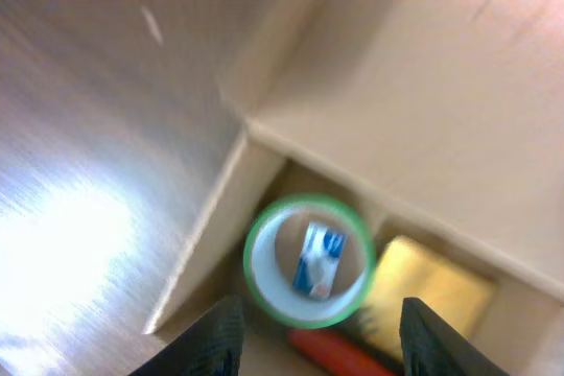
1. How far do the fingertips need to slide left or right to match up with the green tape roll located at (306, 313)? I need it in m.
Left by 0.012 m
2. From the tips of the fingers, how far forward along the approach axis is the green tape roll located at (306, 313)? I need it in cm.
Approximately 10.5 cm
